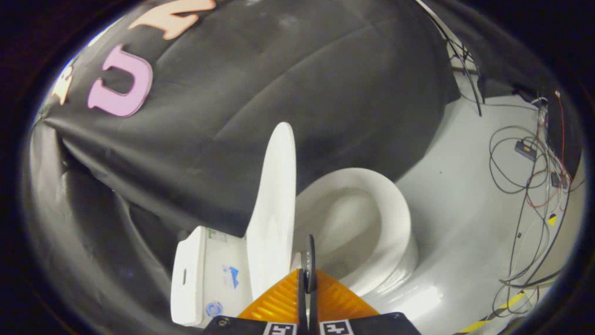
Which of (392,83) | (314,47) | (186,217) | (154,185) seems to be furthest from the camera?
(186,217)

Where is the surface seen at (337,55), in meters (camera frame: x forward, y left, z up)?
(0.392, -0.092, 0.334)

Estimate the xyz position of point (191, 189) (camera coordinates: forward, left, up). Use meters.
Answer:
(0.561, 0.358, -0.075)

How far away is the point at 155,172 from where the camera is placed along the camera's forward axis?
0.51 m

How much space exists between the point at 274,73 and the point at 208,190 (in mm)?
451

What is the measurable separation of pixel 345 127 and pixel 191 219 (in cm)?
64.8

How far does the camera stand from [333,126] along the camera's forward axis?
19.42 inches

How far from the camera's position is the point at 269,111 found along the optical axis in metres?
0.46

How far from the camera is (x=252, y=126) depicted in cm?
47.9

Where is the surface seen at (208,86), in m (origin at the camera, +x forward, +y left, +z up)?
(0.414, 0.237, 0.251)

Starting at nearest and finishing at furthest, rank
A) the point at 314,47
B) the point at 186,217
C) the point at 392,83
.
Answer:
1. the point at 314,47
2. the point at 392,83
3. the point at 186,217

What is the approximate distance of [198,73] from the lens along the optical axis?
15.36 inches

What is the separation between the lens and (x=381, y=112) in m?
0.48

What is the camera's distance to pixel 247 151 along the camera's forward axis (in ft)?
1.69

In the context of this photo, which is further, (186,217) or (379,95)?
(186,217)

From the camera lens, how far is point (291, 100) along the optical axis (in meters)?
0.45

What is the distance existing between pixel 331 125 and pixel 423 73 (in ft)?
1.26

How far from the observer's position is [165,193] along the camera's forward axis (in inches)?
21.92

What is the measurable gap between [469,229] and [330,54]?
59.0 centimetres

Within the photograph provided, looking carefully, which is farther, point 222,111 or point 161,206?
point 161,206

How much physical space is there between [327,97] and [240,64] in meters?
0.25

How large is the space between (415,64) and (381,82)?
163mm

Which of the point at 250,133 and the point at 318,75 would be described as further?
the point at 250,133
